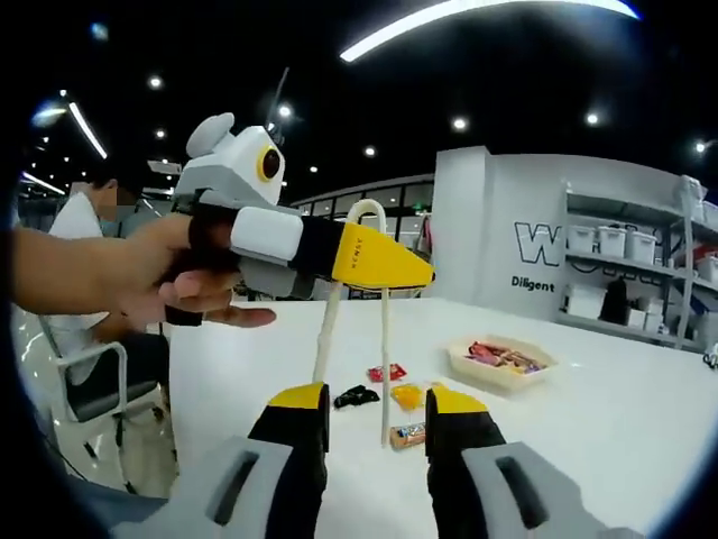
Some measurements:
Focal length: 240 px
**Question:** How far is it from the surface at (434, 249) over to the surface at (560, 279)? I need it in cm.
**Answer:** 156.0cm.

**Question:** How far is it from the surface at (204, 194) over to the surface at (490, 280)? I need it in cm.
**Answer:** 289.4cm.

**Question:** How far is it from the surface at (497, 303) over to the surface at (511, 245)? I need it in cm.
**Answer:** 70.4cm.

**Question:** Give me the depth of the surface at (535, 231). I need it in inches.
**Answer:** 86.5in.

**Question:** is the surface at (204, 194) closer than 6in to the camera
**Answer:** Yes.

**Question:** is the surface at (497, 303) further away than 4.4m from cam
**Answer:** No.

